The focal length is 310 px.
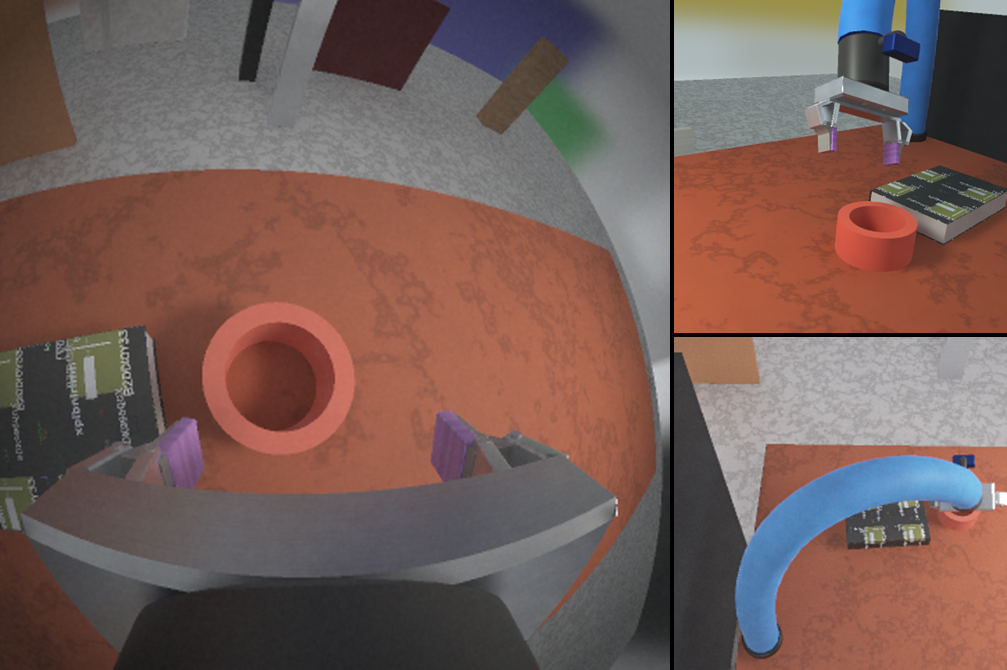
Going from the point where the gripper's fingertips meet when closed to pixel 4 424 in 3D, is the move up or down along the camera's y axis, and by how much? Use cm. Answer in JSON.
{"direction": "down", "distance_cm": 2.0}

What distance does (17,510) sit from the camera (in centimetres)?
11.2

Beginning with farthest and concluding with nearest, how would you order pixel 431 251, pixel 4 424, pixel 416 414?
pixel 431 251
pixel 416 414
pixel 4 424

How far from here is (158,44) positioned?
1.261 metres

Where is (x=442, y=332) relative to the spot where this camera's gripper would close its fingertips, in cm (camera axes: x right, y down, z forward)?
(12.5, -5.2, 19.4)

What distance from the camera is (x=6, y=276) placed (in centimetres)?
17.8

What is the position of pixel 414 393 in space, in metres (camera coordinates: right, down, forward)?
(0.077, 0.056, 0.289)

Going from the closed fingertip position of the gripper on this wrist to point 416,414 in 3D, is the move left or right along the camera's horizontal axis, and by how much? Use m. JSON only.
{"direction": "right", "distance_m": 0.086}

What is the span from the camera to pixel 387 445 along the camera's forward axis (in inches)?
10.42

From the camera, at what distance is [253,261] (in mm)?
274

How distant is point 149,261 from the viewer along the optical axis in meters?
0.240

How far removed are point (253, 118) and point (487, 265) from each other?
1.411 metres

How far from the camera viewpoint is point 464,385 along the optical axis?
1.029 feet

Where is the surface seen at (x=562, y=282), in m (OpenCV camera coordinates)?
(0.433, -0.099, 0.470)

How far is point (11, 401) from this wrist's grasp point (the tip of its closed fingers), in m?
0.236

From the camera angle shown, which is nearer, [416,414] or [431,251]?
[416,414]

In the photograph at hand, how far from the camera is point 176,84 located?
3.823 feet

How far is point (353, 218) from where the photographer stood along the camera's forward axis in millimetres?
329

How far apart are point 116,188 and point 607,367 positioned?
0.866 m

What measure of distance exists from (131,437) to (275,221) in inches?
9.28

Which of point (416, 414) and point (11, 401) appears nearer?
point (11, 401)

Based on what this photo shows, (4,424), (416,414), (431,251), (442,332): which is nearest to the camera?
(4,424)

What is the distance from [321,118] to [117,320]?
1.630m

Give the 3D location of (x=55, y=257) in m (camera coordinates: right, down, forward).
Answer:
(-0.271, -0.077, 0.205)

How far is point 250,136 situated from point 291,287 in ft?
4.243

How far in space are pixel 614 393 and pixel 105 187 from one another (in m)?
0.916
